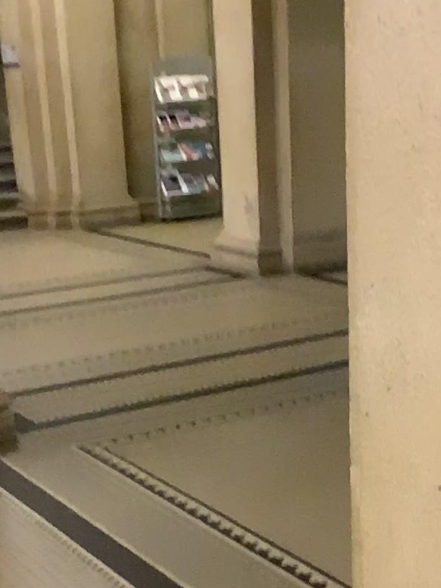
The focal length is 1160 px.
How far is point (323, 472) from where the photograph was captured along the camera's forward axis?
14.3ft

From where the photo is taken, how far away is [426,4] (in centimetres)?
108

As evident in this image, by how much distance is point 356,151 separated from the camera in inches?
46.7

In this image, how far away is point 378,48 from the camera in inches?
44.8

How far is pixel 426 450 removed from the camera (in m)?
1.17

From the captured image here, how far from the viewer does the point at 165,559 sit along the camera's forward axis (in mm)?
3724

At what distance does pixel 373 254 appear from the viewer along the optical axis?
1191 mm
